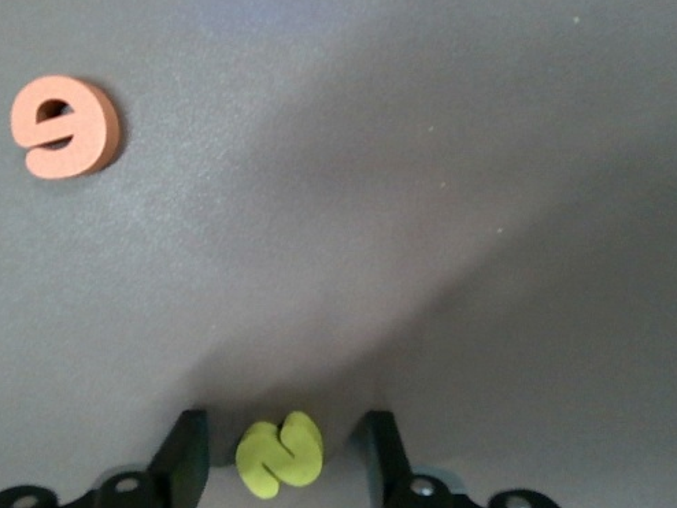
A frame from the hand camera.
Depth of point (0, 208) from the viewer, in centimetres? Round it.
About 15 cm.
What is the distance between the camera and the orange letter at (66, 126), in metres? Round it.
About 0.13 m.
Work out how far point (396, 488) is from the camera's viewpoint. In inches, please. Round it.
About 5 in.
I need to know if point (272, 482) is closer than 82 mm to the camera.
No.
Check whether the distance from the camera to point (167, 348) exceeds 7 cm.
Yes.
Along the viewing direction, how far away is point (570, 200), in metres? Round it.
About 0.14 m.
